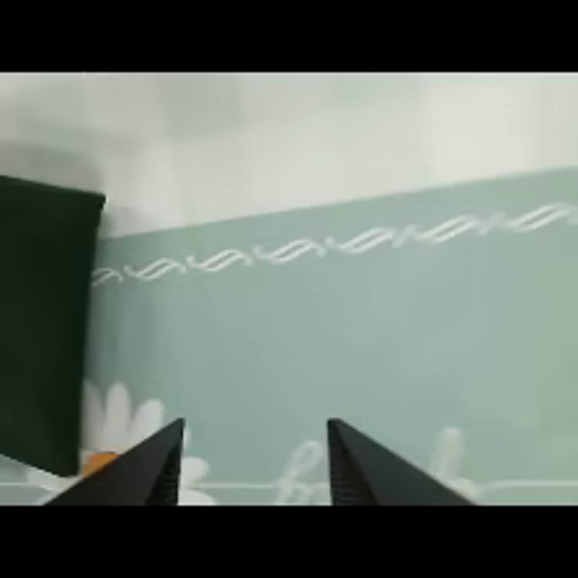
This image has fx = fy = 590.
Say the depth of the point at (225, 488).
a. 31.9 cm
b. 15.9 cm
a
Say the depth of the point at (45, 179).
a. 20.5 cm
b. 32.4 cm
b
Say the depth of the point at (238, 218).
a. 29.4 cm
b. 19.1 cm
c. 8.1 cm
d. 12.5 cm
a
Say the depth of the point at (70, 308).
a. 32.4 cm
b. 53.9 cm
a
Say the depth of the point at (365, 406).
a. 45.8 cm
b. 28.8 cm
b
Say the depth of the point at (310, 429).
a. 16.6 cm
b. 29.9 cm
b
